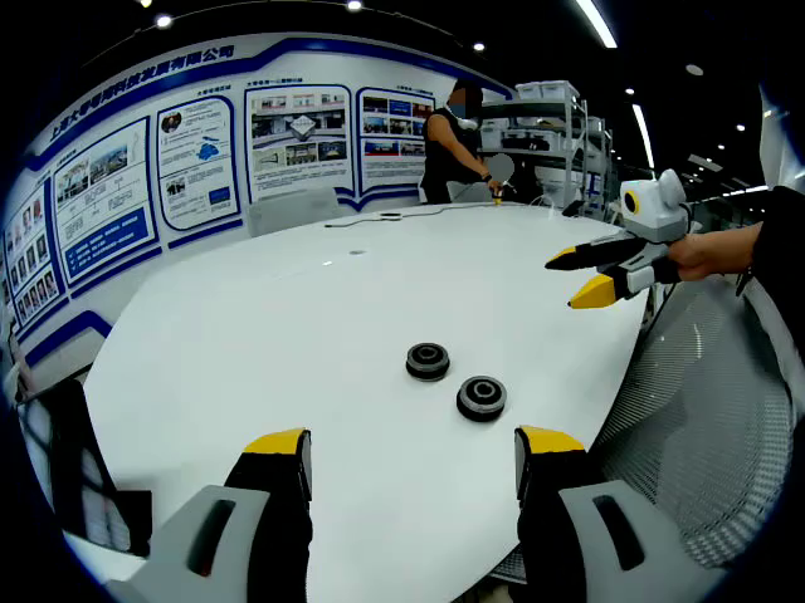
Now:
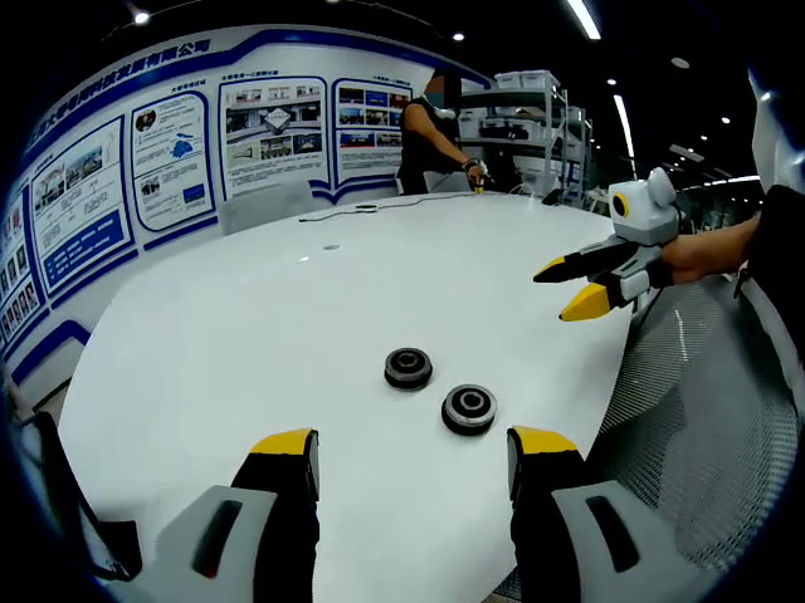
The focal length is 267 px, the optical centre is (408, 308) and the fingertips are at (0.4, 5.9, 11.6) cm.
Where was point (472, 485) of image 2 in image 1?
[482, 466]
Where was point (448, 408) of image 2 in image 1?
[463, 397]
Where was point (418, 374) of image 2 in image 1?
[436, 366]
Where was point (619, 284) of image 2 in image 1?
[626, 277]
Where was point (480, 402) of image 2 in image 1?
[492, 391]
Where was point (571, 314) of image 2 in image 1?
[580, 302]
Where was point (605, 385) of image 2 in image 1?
[613, 381]
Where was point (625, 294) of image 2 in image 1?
[631, 287]
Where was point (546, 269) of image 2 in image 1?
[557, 257]
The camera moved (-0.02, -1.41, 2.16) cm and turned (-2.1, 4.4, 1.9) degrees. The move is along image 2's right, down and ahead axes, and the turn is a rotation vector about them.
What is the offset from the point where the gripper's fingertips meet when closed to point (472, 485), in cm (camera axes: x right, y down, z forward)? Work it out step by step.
Same point in image 1: (482, 466)
Lens distortion: too large to triangulate
Estimated depth ≈ 15.5 cm
Right of the camera ≈ 4.5 cm
Down from the camera ≈ 12.5 cm
From the fingertips = (right, down, depth) - fingertips = (4.5, 12.5, 15.5) - (0.4, 5.9, 11.6) = (4.1, 6.6, 3.9) cm
Between the fingers? no
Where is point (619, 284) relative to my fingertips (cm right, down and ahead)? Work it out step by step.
Same point in image 1: (626, 277)
Lens distortion: too large to triangulate
Estimated depth ≈ 18.7 cm
Right of the camera ≈ 19.1 cm
Down from the camera ≈ -2.2 cm
From the fingertips = (right, down, depth) - fingertips = (19.1, -2.2, 18.7) - (0.4, 5.9, 11.6) = (18.7, -8.1, 7.1) cm
Between the fingers? no
